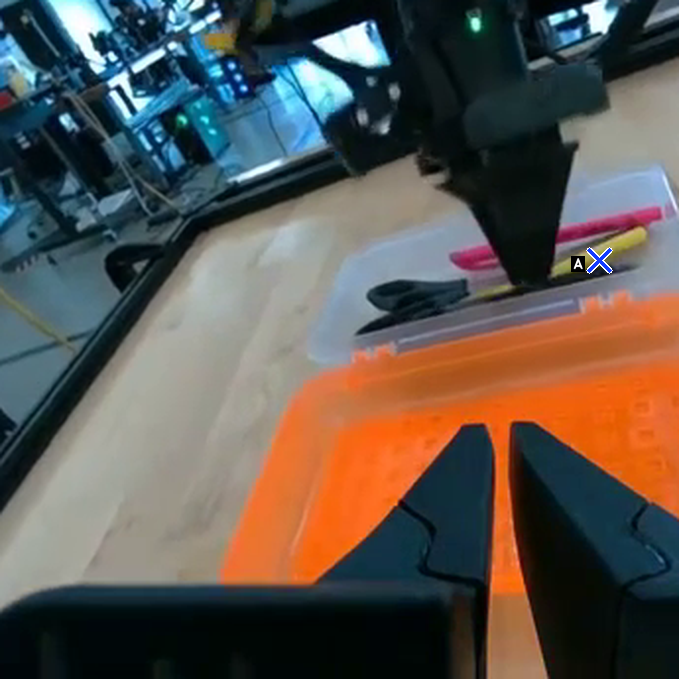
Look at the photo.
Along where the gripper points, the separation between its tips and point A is 29 cm.
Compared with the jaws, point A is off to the right.
